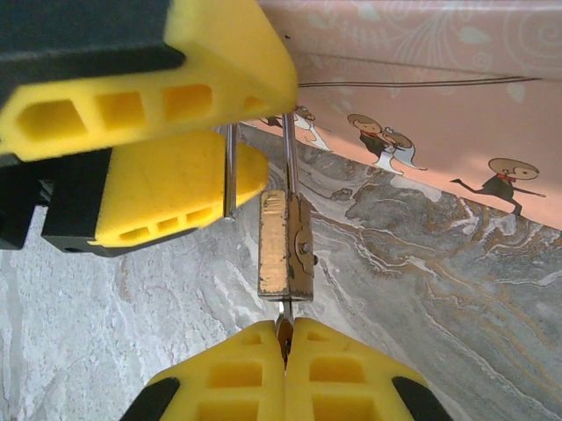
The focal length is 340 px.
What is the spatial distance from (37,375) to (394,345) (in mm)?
205

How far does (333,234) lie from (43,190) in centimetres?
11.1

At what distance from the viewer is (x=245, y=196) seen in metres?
0.13

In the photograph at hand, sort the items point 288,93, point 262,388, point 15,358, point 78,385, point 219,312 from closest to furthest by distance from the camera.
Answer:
point 262,388 → point 288,93 → point 219,312 → point 78,385 → point 15,358

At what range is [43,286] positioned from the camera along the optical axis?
233mm

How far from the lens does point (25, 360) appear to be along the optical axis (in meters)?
0.21

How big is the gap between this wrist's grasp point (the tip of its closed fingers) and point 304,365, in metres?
0.03

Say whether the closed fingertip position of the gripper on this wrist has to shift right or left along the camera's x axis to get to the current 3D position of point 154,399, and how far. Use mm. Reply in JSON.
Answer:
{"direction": "left", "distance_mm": 23}

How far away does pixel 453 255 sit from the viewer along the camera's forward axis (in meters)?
0.12

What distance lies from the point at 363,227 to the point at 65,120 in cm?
11.3

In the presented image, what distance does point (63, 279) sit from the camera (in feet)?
0.74

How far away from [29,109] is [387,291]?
120 millimetres

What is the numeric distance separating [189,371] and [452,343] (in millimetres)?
89

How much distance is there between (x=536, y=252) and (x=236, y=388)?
10.8 centimetres

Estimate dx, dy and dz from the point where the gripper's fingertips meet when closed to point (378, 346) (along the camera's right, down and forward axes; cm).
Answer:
(3.3, 1.3, 3.0)

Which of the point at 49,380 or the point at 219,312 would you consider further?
the point at 49,380

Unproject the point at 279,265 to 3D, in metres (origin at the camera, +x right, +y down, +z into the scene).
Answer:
(-0.001, 0.013, 0.082)

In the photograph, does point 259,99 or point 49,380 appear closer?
point 259,99

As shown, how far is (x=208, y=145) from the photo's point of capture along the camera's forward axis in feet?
0.41

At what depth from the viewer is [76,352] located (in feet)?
0.63

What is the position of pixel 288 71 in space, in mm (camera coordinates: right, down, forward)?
(2, -35, 85)

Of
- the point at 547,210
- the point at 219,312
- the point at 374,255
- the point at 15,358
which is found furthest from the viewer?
the point at 15,358

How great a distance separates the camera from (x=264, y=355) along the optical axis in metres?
0.07

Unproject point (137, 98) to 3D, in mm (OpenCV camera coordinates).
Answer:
(-29, -22, 68)

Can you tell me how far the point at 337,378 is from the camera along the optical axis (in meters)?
0.07

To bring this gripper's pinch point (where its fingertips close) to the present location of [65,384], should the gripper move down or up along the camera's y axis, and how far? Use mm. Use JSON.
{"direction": "down", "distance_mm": 60}

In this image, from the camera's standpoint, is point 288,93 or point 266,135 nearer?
point 288,93
